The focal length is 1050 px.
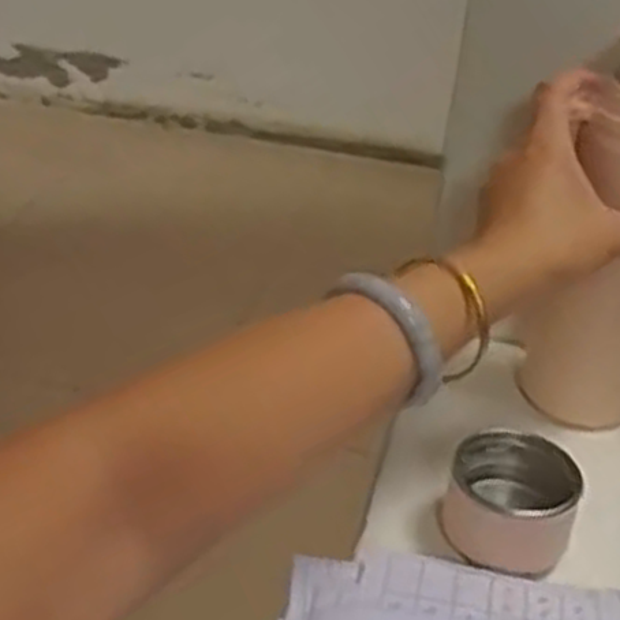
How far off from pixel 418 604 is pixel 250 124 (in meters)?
2.54

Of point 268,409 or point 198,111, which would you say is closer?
point 268,409

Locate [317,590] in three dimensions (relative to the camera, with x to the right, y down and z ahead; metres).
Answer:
(0.003, 0.128, 0.491)

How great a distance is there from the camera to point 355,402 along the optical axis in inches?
16.50

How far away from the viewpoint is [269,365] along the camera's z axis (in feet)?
1.32

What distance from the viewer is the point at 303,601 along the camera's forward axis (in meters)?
0.48

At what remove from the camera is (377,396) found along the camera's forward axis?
42.9 centimetres

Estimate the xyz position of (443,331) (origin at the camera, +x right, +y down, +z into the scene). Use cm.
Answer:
(6.0, 0.9, 47.8)

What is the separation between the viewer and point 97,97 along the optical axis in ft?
9.38

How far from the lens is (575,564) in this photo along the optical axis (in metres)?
0.54

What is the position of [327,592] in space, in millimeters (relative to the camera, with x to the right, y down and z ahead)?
(8, 129, 492)

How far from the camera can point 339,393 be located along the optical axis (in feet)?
1.36

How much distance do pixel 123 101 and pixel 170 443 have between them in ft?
8.50

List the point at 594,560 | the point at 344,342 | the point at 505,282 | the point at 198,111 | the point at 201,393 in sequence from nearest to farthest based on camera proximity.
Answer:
the point at 201,393, the point at 344,342, the point at 505,282, the point at 594,560, the point at 198,111

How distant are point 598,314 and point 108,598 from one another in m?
0.35

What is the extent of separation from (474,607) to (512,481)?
76mm

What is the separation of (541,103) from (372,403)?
20.0cm

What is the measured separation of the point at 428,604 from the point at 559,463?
0.329 ft

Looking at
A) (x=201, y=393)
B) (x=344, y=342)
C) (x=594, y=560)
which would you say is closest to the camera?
(x=201, y=393)

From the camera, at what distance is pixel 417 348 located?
0.44m

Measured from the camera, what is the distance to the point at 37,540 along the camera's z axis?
0.33 meters

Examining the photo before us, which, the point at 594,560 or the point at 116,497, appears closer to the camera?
the point at 116,497

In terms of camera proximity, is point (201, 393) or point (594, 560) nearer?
point (201, 393)
